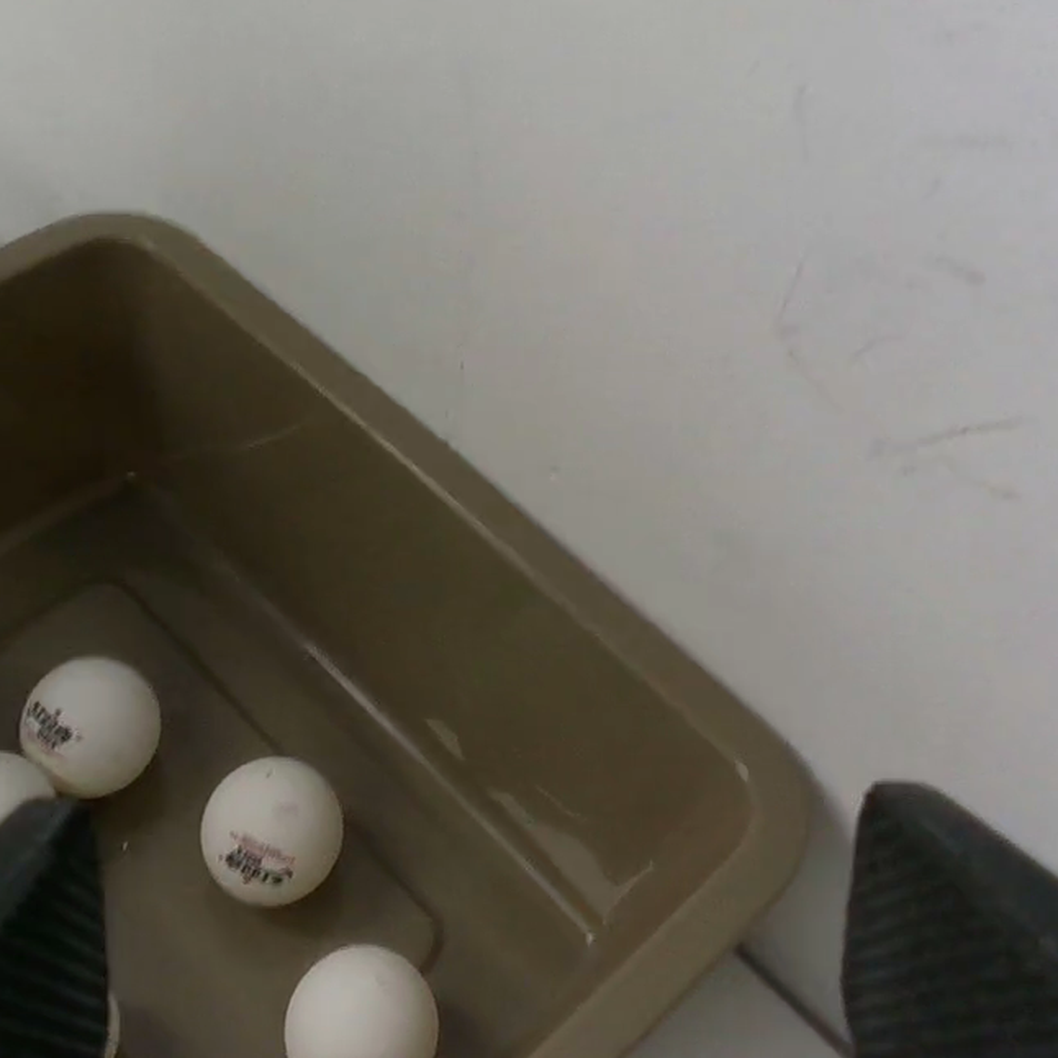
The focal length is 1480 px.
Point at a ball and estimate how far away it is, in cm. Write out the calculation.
Location: (271, 829)
Edge pixels: (218, 885), (325, 778)
Apparent size = sqrt((325 - 218)**2 + (885 - 778)**2) = 151 px
Physical size ~ 4.1 cm
Depth = focal length * physical size / apparent size = 1480 * 4.1 / 151 = 40.2 cm
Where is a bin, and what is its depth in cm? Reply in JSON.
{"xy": [654, 721], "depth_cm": 39.2}
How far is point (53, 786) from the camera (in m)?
0.431
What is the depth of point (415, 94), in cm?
36.0
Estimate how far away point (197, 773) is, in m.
0.460
